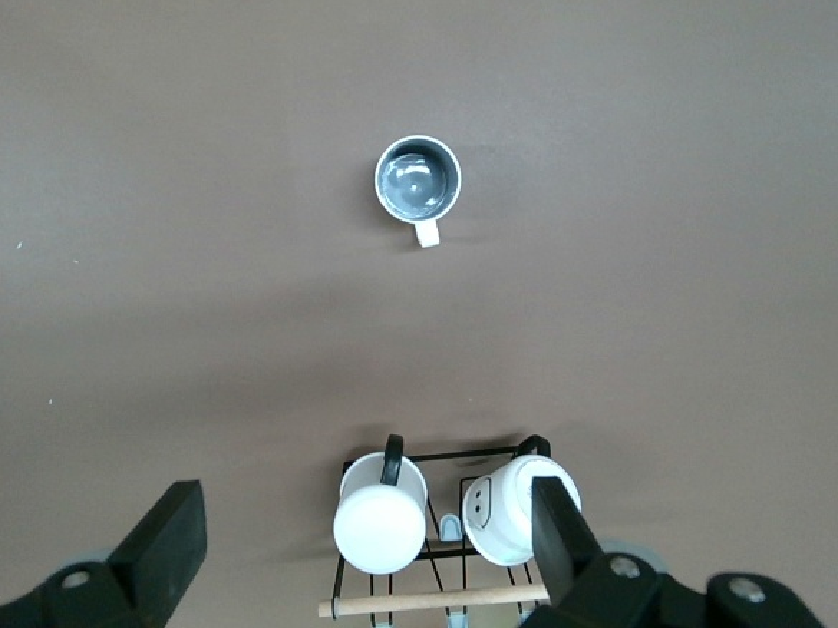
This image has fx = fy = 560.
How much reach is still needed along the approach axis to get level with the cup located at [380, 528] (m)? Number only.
0.316
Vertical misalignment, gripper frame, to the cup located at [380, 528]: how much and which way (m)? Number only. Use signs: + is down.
0.197
